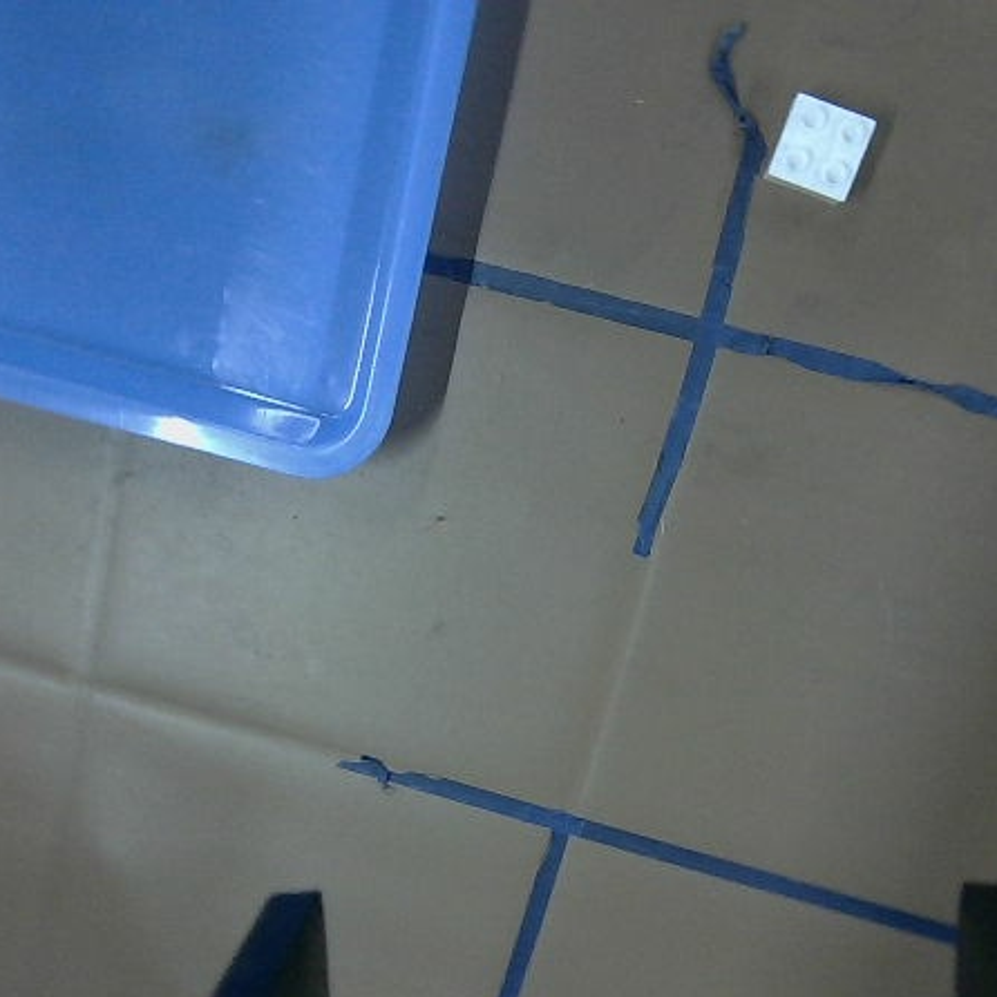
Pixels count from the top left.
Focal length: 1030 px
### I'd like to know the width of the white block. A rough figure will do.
3 cm.

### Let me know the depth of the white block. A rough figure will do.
40 cm.

